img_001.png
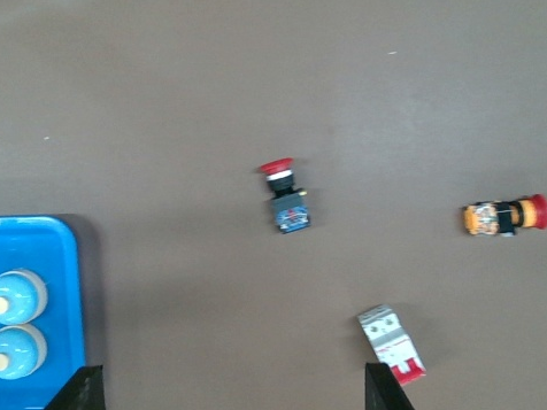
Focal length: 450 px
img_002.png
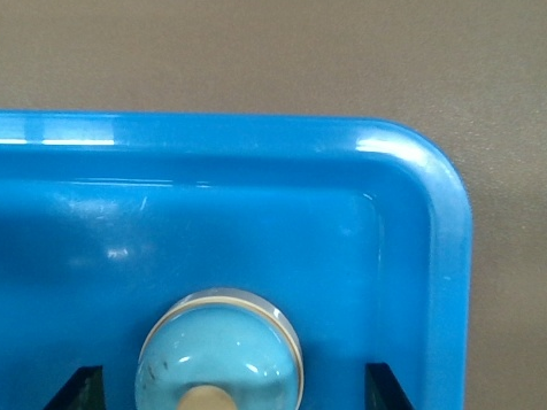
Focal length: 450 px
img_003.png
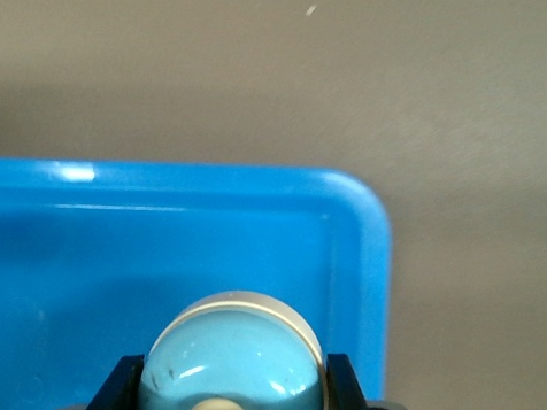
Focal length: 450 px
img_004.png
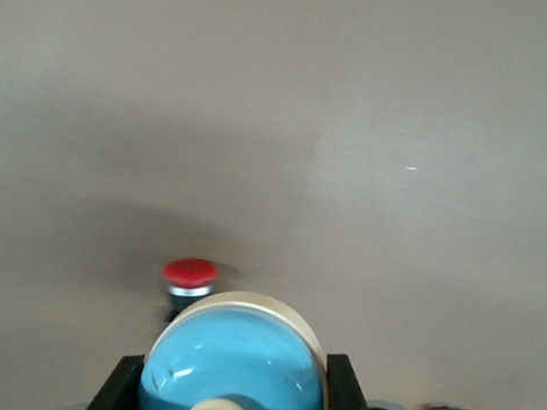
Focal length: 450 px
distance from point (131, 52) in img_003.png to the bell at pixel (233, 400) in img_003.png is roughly 0.199 m
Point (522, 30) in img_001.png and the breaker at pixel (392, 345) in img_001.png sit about 0.364 m from each other.
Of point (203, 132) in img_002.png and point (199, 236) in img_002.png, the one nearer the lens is point (203, 132) in img_002.png.
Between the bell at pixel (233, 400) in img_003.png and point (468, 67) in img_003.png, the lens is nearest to the bell at pixel (233, 400) in img_003.png.
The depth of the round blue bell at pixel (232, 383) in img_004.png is 0.126 m.
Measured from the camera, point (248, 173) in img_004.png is 0.329 m away.
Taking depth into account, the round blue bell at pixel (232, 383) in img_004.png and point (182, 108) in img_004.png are 0.237 m apart.
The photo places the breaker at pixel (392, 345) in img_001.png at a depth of 0.451 m.
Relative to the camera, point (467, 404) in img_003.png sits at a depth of 0.262 m.
